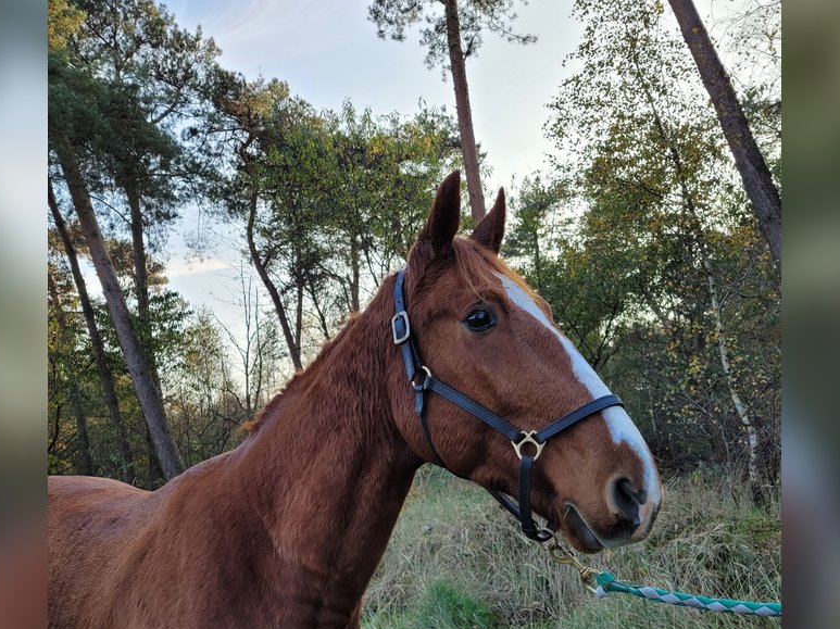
**Question:** I'm about to grab the lead rope at pixel (656, 594). How wide is it? No need to be exact. Write numbers in words.
**Answer:** two centimetres

**Question:** What is the Euclidean distance between the lead rope at pixel (656, 594) and the black leather halter at pixel (484, 415)? No need to be exact. Write numbers in words.
**Answer:** forty-three centimetres

